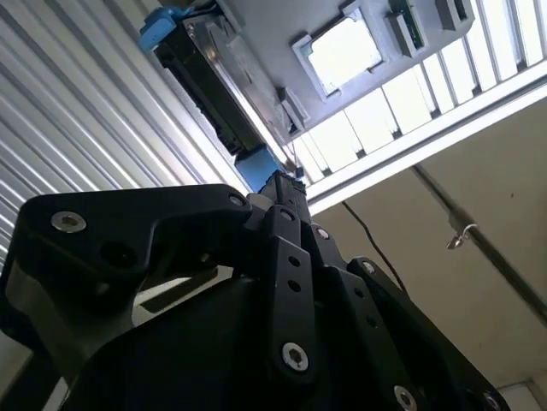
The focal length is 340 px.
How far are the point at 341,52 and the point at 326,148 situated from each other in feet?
0.31

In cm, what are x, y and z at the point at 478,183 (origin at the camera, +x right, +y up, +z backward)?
(74.5, 9.0, -122.0)

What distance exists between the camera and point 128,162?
0.35 metres

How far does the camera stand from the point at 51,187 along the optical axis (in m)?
0.36

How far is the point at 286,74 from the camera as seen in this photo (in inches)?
11.61

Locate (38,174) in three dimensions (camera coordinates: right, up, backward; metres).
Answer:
(-0.250, 0.036, -0.355)

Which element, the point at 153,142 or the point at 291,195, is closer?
the point at 291,195

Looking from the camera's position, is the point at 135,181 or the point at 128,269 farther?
the point at 135,181

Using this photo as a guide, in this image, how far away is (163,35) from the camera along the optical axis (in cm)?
14.2

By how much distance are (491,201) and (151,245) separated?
1465 mm

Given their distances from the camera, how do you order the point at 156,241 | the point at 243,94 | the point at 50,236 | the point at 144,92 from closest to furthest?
the point at 50,236
the point at 156,241
the point at 243,94
the point at 144,92

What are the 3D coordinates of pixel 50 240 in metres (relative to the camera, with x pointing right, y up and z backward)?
(-0.042, -0.006, -0.062)

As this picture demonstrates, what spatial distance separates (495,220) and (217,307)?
1.52 metres

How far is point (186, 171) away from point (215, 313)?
301 mm

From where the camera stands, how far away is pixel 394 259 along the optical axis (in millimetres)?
1320

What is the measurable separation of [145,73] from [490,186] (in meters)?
1.30

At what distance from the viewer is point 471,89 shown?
1.027 feet

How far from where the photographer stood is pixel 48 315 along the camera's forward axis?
64 millimetres

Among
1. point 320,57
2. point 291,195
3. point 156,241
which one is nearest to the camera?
point 156,241

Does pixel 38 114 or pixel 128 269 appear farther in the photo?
pixel 38 114

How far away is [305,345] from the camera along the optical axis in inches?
2.59

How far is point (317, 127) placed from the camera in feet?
1.08

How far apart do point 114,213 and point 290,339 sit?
0.05m
